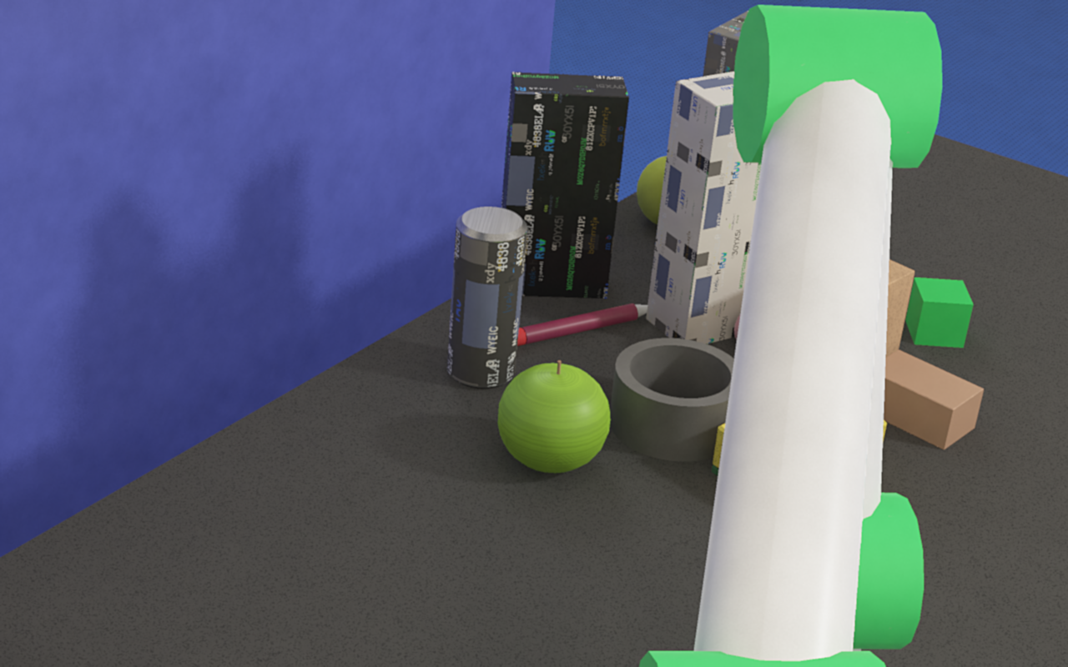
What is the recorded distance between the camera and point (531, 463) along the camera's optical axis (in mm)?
1262

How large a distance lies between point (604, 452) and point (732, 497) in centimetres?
57.4

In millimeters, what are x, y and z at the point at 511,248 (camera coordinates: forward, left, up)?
(1317, 17, 62)

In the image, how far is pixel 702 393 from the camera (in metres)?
1.375

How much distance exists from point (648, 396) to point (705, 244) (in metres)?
0.169

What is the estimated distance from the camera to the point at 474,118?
2073 mm

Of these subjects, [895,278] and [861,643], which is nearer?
[861,643]

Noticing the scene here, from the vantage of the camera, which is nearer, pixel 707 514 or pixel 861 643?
pixel 861 643

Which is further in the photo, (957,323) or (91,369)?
(91,369)

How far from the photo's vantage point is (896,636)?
0.915m

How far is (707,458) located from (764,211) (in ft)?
1.613

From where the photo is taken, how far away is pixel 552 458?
1252 millimetres

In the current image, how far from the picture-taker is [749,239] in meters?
1.432

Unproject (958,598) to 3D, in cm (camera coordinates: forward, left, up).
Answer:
(119.6, -28.3, -17.7)

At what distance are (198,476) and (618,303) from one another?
422 mm

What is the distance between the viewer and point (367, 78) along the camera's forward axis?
6.162 feet

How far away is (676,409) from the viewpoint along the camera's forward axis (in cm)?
129.0
